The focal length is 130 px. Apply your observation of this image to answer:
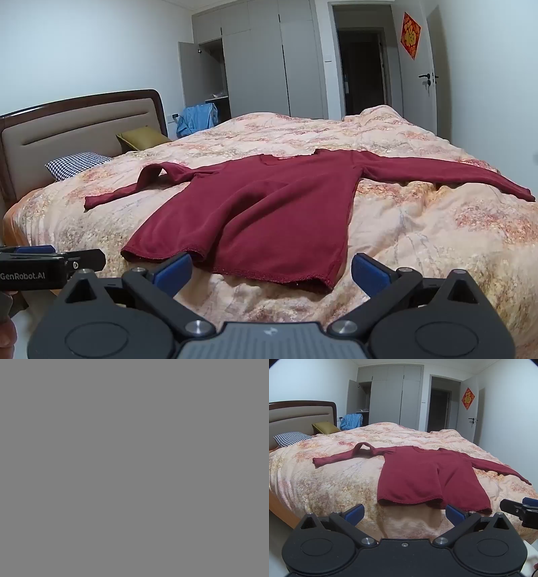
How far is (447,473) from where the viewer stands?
407mm

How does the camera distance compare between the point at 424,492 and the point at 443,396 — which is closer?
the point at 424,492

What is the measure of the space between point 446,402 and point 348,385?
135.40 inches

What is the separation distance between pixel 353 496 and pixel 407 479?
0.493ft

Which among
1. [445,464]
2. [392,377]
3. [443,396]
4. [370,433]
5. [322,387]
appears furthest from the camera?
[443,396]

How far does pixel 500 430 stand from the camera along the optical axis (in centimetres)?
171.7

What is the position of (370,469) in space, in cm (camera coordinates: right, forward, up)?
(-12.1, 41.9, 1.9)

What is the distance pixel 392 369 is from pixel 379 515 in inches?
138.13

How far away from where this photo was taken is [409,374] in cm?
241.8

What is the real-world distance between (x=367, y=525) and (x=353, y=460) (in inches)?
11.21

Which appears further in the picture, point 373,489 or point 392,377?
point 392,377

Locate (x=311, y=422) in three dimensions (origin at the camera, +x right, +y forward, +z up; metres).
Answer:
(-1.387, 1.351, 0.759)

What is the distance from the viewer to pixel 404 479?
1.115ft

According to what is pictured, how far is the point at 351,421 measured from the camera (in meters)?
2.51

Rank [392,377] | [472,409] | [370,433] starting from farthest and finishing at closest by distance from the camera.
[392,377] > [472,409] > [370,433]

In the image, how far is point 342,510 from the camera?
28.8cm

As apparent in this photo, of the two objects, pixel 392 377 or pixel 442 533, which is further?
pixel 392 377

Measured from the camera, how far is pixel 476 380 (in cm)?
172.0

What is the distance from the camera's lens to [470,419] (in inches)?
87.76

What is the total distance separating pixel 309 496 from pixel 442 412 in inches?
191.43

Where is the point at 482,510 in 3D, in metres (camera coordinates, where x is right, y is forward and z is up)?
(0.208, 0.289, -0.099)

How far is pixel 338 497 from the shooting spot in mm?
307

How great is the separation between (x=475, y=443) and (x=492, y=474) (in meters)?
2.62
